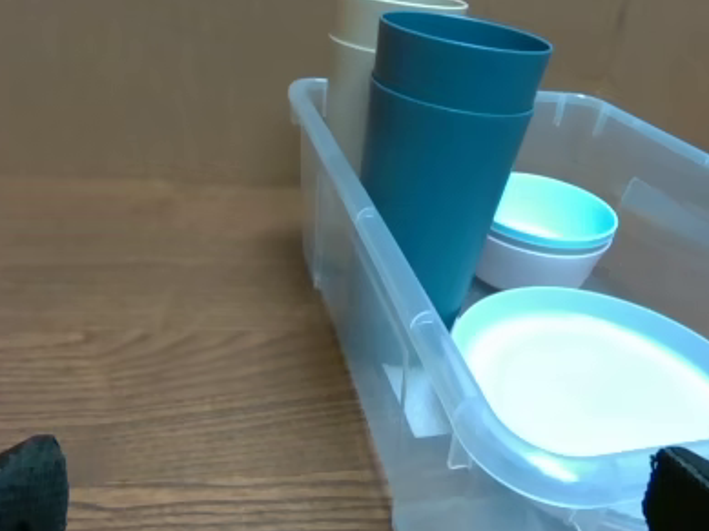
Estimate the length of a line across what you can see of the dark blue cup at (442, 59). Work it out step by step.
Actual size ≈ 8.0 cm
Edges: (377, 49), (539, 76)
Size in the image = sqrt((539 - 377)^2 + (76 - 49)^2) = 164 px
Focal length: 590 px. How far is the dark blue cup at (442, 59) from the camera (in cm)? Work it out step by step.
Depth = focal length * actual size / size in the image = 590 * 8.0 / 164 = 28.8 cm
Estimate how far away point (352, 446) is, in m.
0.32
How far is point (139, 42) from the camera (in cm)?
52.4
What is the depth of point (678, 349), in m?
0.38
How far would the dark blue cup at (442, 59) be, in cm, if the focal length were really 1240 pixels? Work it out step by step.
Depth = focal length * actual size / size in the image = 1240 * 8.0 / 164 = 60.5 cm
